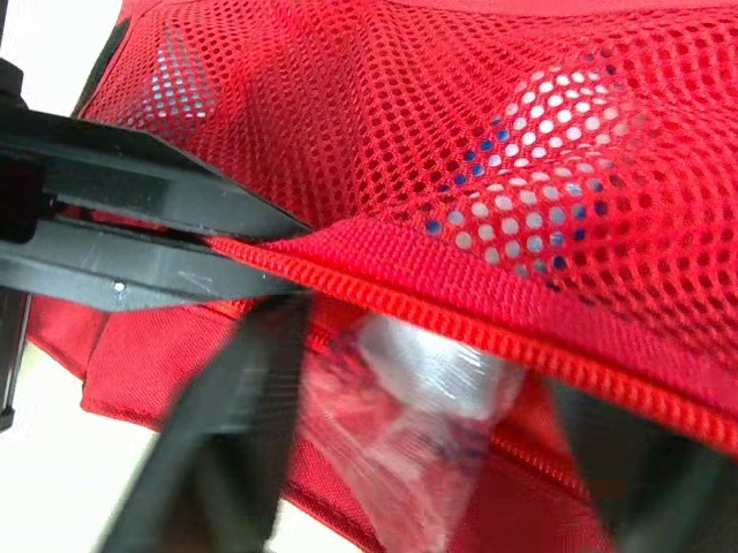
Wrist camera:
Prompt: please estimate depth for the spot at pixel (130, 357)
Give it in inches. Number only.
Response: 6.3

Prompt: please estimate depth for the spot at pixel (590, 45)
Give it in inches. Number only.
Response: 4.3

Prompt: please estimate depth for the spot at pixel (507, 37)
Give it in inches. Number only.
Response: 4.7

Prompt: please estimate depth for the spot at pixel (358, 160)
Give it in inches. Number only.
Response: 4.8

